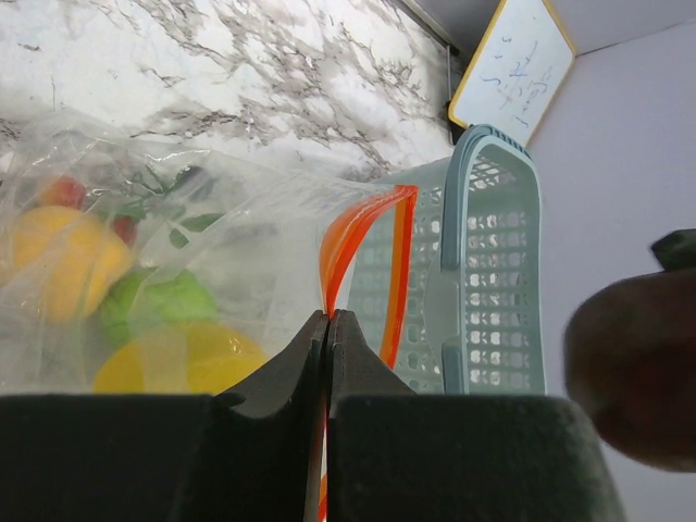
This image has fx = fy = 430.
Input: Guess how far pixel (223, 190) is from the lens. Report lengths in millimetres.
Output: About 353 mm
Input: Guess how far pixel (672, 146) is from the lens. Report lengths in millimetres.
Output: About 688 mm
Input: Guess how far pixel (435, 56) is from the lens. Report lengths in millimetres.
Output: About 649 mm
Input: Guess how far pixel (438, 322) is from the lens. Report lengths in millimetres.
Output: About 314 mm
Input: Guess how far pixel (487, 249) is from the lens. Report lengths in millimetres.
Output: About 484 mm
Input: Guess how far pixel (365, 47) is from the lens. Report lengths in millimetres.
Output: About 512 mm
